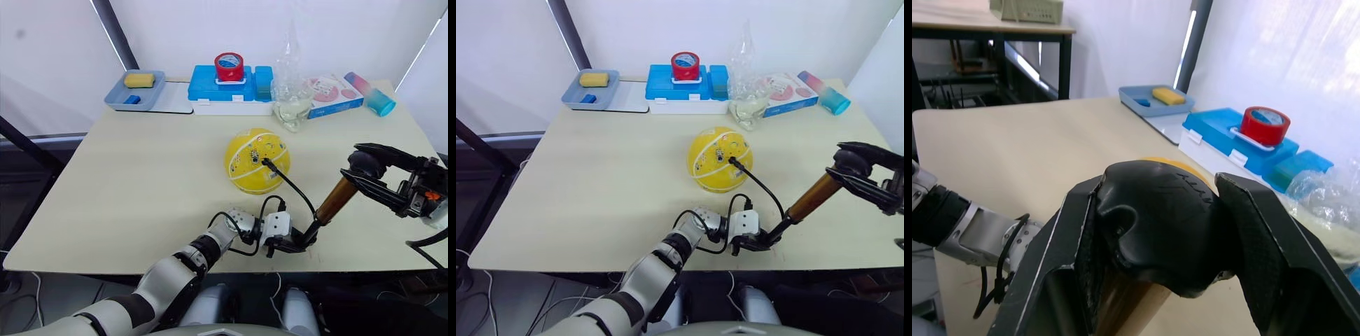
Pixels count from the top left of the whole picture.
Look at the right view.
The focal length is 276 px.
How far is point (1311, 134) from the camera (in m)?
0.734
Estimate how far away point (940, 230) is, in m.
0.270
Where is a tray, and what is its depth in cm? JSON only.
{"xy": [1153, 101], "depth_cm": 87.3}
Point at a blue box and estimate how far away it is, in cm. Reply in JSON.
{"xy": [1227, 144], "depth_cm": 56.6}
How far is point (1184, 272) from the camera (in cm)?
6.4
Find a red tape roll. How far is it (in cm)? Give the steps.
Position in the image: (1264, 126)
Edges: (1242, 120), (1285, 133)
Apparent span = √((1285 − 1242)² + (133 − 120)²) = 45 px
Actual span ≈ 8.9 cm
Depth = focal length × actual span / apparent span = 276 × 8.9 / 45 = 54.6 cm
